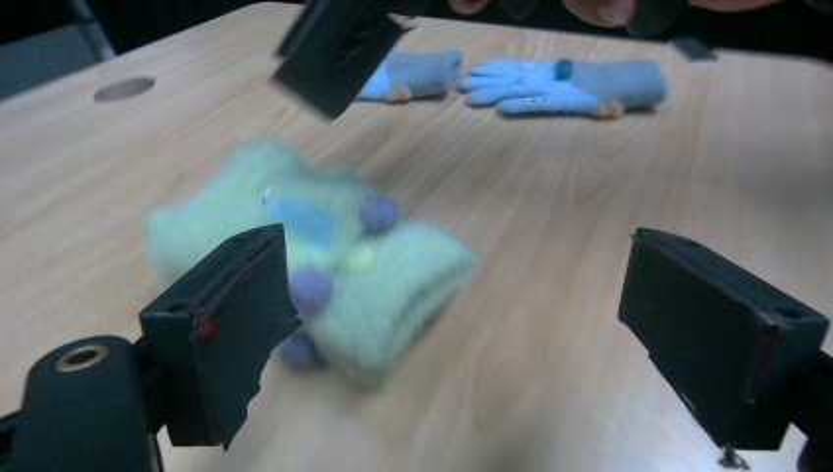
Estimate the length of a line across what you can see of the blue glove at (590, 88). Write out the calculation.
Actual size ≈ 13.6 cm
Endpoints: (460, 85), (664, 90)
Apparent size = √((664 − 460)² + (90 − 85)²) = 204 px
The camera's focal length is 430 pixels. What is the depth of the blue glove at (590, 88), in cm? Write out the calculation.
Depth = focal length × actual size / apparent size = 430 × 13.6 / 204 = 28.7 cm
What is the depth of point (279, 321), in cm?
9.3
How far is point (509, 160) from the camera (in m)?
0.251
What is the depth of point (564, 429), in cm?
13.9
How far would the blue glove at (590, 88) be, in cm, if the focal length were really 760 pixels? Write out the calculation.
Depth = focal length × actual size / apparent size = 760 × 13.6 / 204 = 50.7 cm
